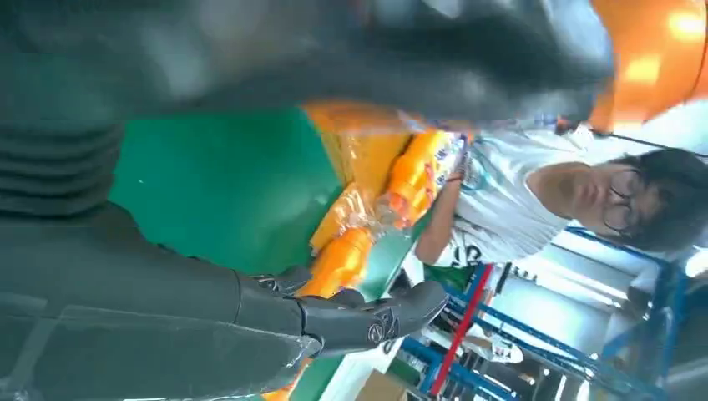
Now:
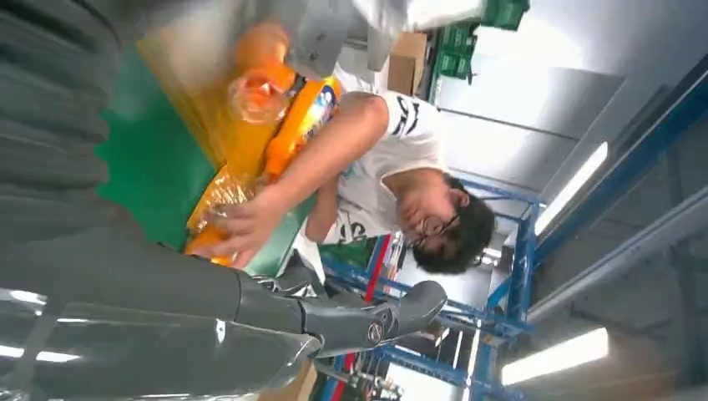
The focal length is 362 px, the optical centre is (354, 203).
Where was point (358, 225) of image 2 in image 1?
[473, 249]
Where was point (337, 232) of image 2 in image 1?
[450, 255]
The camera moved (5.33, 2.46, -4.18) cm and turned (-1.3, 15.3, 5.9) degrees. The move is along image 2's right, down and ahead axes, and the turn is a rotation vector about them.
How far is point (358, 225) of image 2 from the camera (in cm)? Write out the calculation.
In image 1: (473, 249)
Lens distortion: small
Without the rotation = (473, 249) rotated by (1.3, -15.3, -5.9) degrees = (376, 232)
Parallax in x = 376 - 358 = 18 px
Pixels from centre = 376 - 354 = 22 px
Depth = (focal length * move right - pixels from centre * move ahead) / parallax = (362 * 5.33 - 22 * (-4.18)) / 18 = (1929.46 - (-91.96)) / 18 = 2021.42 / 18 = 112.3 cm
